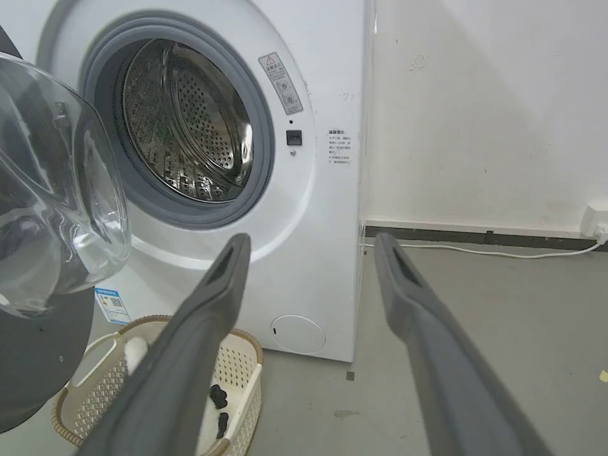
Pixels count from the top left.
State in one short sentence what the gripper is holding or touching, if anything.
The gripper isn't holding anything; its fingers are open and empty.
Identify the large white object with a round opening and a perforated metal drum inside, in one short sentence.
It is a front-loading washing machine with its door open.
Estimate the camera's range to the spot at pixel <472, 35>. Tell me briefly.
The spot at pixel <472, 35> sits about 74.2 centimetres away.
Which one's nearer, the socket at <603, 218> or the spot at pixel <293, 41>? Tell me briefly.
Should be the spot at pixel <293, 41>.
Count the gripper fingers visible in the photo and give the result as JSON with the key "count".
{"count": 2}
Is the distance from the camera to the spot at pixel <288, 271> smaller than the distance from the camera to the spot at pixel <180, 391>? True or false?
False
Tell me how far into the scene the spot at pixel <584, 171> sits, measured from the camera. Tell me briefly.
83.7 centimetres.
